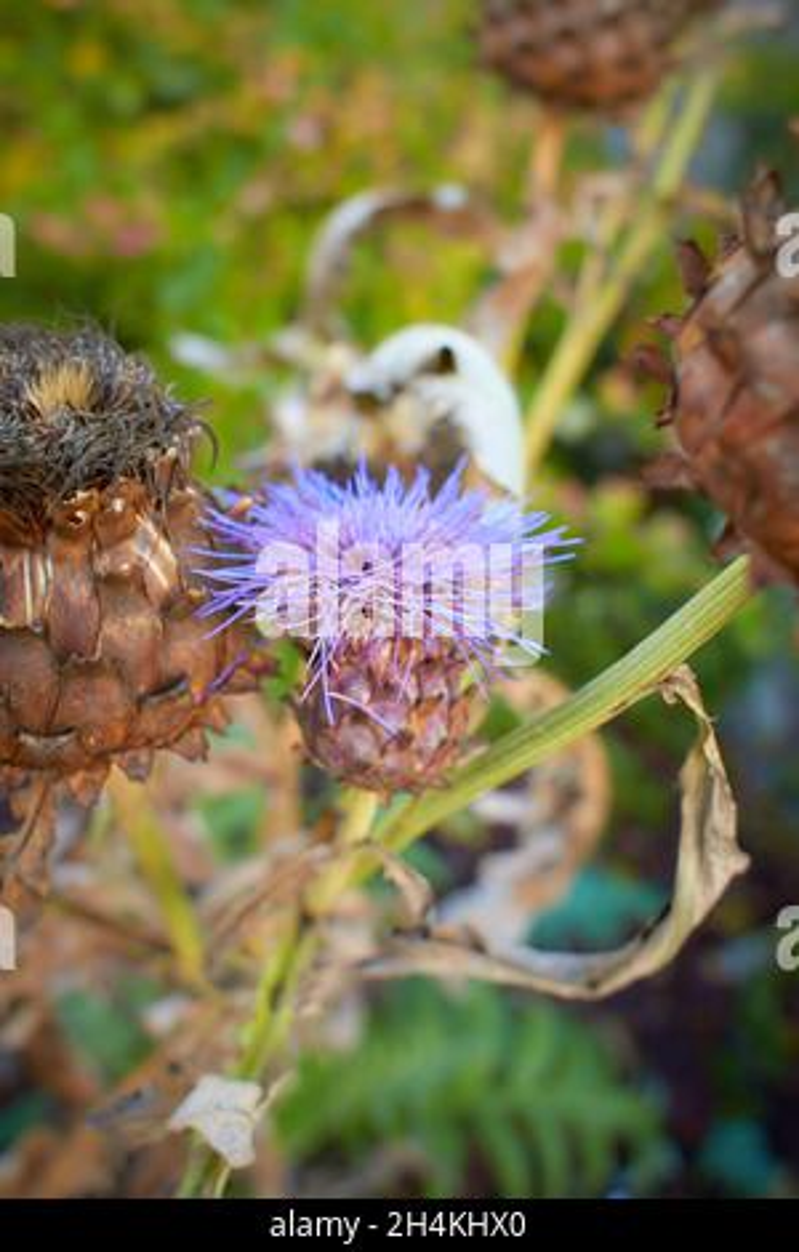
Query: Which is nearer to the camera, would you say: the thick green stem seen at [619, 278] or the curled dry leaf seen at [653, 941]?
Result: The curled dry leaf
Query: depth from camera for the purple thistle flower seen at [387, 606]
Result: Roughly 0.524 m
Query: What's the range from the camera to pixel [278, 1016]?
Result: Roughly 0.595 m
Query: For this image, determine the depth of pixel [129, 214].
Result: Roughly 1.057 m
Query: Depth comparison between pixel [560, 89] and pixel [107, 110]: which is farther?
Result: Pixel [107, 110]
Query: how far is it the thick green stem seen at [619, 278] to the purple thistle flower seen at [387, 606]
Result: Roughly 0.286 m
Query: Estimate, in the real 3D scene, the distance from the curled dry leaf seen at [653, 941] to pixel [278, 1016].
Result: Roughly 0.099 m
